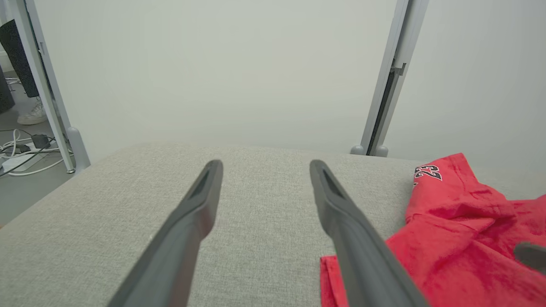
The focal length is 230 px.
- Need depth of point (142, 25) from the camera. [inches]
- 27.6 inches
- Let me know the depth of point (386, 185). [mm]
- 345 millimetres
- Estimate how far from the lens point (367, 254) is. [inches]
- 2.4 inches
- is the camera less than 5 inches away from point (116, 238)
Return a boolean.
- False
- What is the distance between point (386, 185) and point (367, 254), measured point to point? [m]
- 0.321 metres
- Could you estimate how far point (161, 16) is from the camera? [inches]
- 27.0 inches
